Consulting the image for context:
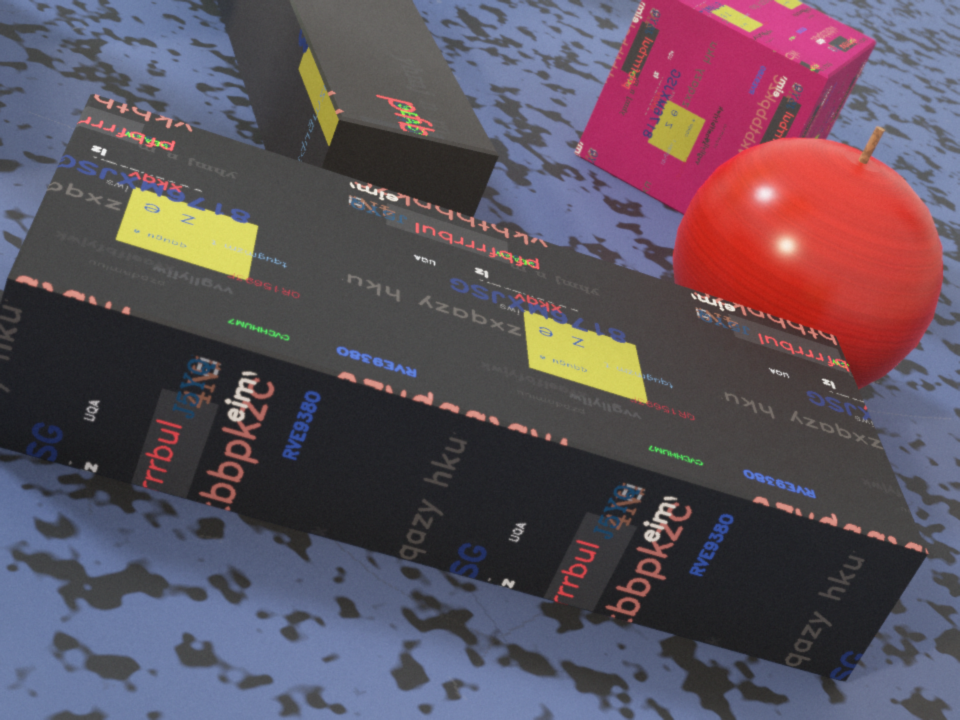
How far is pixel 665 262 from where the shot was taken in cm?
51.1

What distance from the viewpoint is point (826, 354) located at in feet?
1.314

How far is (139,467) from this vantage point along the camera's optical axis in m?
0.321

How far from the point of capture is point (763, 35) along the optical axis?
1.722 feet

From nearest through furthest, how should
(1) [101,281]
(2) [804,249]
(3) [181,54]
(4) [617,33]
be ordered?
1. (1) [101,281]
2. (2) [804,249]
3. (3) [181,54]
4. (4) [617,33]

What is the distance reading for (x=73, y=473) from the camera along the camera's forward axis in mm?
321

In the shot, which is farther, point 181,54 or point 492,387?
point 181,54

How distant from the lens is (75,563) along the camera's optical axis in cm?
30.0

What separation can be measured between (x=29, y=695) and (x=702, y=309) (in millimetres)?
192

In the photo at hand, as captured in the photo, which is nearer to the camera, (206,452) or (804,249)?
(206,452)

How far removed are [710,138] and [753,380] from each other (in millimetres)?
179

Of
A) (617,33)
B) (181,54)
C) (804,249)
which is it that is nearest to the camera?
(804,249)

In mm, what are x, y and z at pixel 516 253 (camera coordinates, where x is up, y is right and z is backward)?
(25, 9, -384)

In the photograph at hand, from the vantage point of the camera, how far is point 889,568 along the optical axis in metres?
0.340

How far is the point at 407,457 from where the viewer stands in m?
0.322

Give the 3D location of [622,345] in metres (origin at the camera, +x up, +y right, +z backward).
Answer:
(0.003, 0.032, -0.365)

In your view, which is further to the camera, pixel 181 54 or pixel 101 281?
pixel 181 54

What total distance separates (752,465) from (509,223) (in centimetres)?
17.1

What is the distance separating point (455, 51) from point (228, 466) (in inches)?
12.28

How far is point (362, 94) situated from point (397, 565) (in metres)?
0.149

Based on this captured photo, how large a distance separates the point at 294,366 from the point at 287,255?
1.58 inches

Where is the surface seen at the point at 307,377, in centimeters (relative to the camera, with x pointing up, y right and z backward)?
(-0.3, -3.3, -31.2)

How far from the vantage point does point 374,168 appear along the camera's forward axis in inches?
16.75
